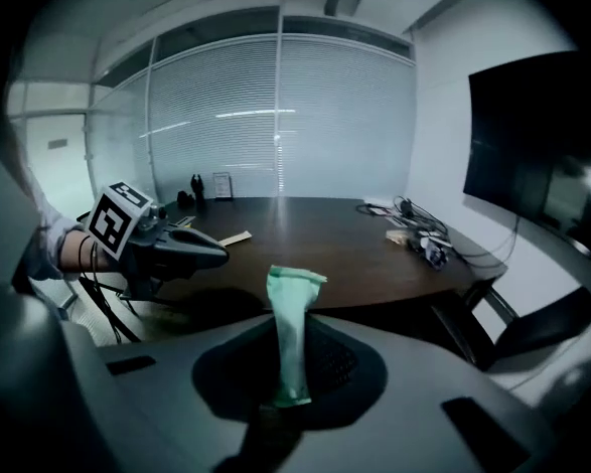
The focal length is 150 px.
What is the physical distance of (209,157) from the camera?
117.9 cm

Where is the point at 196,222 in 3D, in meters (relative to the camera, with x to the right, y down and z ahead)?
(-0.575, -0.082, 0.793)

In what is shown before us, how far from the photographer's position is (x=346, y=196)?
4.539ft

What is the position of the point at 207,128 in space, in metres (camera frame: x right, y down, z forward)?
(-0.760, -0.957, 1.063)

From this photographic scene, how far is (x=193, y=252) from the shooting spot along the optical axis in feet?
0.594

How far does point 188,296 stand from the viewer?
34.5cm

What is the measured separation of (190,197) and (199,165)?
0.313 metres

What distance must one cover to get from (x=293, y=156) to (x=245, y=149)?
42.3 centimetres

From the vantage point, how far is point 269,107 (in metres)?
1.031

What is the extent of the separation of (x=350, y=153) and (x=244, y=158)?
93.2cm

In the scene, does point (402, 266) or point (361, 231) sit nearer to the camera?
point (402, 266)

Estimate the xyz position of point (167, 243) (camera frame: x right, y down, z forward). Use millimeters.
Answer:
(-167, 8, 164)

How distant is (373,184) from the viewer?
1325 mm

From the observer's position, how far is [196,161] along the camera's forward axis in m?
1.179

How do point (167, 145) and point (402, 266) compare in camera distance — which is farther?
point (167, 145)

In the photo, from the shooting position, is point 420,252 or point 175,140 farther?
point 175,140

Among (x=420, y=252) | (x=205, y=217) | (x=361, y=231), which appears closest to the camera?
(x=420, y=252)

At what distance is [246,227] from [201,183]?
0.871 meters

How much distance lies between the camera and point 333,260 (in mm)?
520

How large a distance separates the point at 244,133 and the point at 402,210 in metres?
1.409

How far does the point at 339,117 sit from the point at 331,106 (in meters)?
0.115

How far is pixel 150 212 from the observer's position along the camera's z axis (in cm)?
16.7

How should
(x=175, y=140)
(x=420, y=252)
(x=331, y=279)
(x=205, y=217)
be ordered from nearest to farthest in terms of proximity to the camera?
1. (x=331, y=279)
2. (x=420, y=252)
3. (x=205, y=217)
4. (x=175, y=140)
